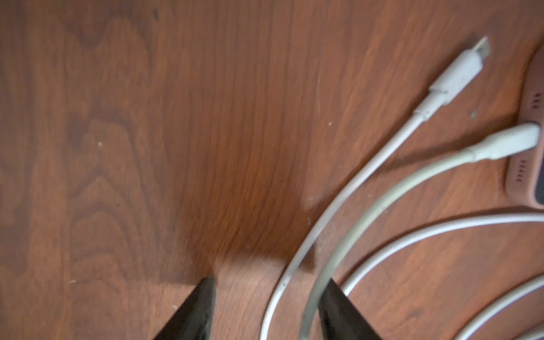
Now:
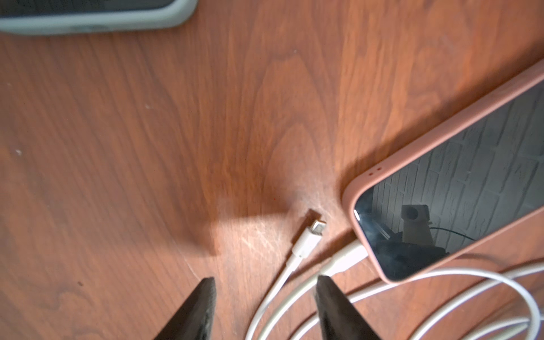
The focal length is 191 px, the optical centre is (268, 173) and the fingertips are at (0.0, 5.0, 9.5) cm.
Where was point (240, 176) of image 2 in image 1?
out of view
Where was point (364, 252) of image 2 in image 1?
[531, 140]
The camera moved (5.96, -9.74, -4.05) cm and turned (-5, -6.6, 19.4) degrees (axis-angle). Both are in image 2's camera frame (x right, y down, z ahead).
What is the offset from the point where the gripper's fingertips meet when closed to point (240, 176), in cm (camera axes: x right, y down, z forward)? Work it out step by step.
Same point in image 1: out of view, so can't triangulate
Depth ≈ 9.4 cm
Right of the camera = (x - centre x) · depth / focal length = (240 - 268) · 9.4 / 191 = -1.4 cm
Down from the camera = (y - centre y) · depth / focal length = (176 - 173) · 9.4 / 191 = 0.1 cm
From the fingertips = (right, down, depth) - fingertips = (-1.4, 0.1, 9.4) - (0.0, 5.0, 9.5) = (-1.4, -4.9, -0.1) cm
If I closed now, would that point be between the fingertips? no
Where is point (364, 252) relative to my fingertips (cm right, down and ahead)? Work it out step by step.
Same point in image 1: (531, 140)
Lens distortion: small
Without the rotation = (531, 140) rotated by (5, 6.6, -19.4) degrees = (584, 3)
Shift in y = 3 - 252 = -249 px
Pixels from centre = 3 - 173 = -170 px
Depth = (focal length · move down - pixels from centre · move ahead) / shift = (191 · (-9.74) - (-170) · (-4.05)) / (-249) = (-1860.34 - 688.5) / (-249) = -2548.84 / (-249) = 10.2 cm
Right of the camera ≈ 5.1 cm
Down from the camera ≈ 3.9 cm
From the fingertips = (right, down, depth) - fingertips = (5.1, 3.9, 10.2) - (0.0, 5.0, 9.5) = (5.1, -1.1, 0.7) cm
If I closed now, would that point be between the fingertips? no
